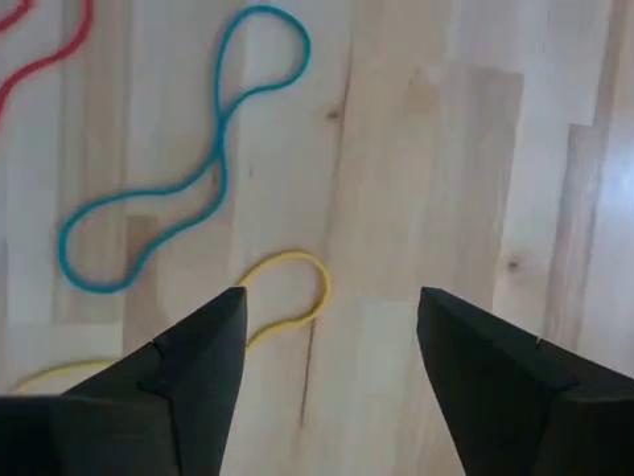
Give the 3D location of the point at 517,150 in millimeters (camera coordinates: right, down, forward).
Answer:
(98, -43, 213)

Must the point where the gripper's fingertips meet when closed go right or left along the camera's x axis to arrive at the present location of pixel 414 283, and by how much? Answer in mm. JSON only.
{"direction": "right", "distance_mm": 40}

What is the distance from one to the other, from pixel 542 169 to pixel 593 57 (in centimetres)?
6.1

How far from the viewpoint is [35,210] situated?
0.163m

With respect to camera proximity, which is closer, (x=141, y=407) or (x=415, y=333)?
(x=141, y=407)

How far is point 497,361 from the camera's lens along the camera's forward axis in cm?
7.7

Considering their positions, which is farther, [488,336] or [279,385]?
[279,385]

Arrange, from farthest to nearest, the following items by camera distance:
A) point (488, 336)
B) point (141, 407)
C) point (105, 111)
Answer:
point (105, 111) > point (488, 336) > point (141, 407)

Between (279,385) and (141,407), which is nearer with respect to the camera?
(141,407)

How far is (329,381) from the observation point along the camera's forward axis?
8.09 inches

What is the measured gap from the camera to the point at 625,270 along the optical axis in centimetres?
24.1

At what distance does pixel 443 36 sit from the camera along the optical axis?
7.68 inches

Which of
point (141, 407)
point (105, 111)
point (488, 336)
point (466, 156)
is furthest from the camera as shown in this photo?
point (466, 156)

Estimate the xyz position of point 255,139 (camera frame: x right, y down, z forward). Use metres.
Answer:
(-0.026, -0.042, 0.181)

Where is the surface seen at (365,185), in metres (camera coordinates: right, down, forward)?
(0.022, -0.024, 0.196)

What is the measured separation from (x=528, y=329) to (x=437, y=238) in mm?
76

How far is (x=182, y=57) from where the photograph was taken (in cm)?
16.9

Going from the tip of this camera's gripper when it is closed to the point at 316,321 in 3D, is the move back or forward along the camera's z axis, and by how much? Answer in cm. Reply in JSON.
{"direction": "forward", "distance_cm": 9.0}

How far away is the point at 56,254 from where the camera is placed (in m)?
0.167

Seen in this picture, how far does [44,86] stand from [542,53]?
0.220 m

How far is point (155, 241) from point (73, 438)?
14.8 centimetres

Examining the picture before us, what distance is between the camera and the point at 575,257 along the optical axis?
0.758 feet

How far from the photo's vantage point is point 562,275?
0.231m

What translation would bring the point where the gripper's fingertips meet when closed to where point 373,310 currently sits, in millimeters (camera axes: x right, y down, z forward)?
(20, 16, 96)

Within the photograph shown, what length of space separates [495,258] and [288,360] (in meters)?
0.115

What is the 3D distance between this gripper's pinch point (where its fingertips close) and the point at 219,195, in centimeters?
9.3

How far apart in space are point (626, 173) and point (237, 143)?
20.5 cm
